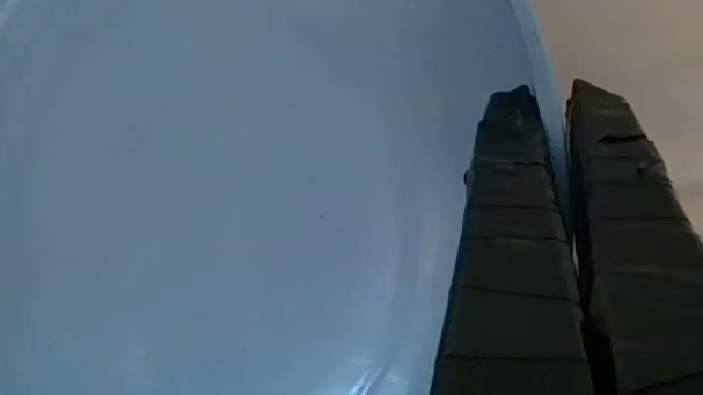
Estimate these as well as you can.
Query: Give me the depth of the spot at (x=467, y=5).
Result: Estimated at 14.4 cm.
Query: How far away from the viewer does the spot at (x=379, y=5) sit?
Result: 16.3 cm, roughly.
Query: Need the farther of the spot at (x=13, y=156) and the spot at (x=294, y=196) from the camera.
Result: I'd go with the spot at (x=13, y=156).
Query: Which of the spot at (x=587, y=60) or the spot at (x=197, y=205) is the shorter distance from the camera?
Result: It's the spot at (x=197, y=205).
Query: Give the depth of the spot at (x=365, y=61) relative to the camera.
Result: Roughly 16.9 cm from the viewpoint.
